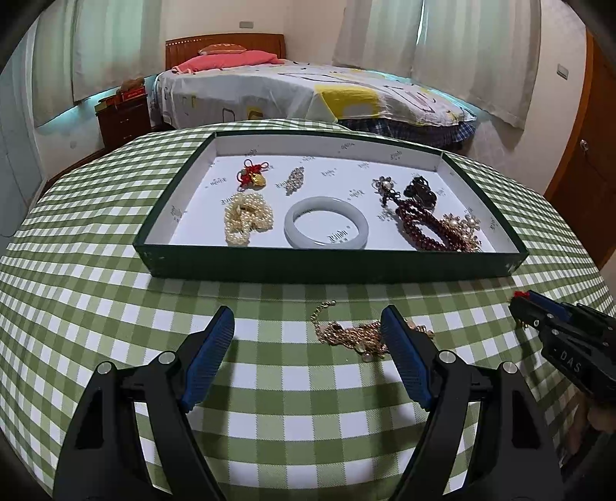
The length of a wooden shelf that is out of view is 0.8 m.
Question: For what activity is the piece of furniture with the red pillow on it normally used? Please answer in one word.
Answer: Sleeping

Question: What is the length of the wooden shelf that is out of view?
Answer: The wooden shelf is 0.8 m long.

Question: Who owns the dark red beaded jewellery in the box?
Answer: The photo does not reveal who owns the dark red beaded jewellery.

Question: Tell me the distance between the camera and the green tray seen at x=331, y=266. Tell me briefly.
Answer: 0.145 m.

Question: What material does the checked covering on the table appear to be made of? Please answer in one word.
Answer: Fabric

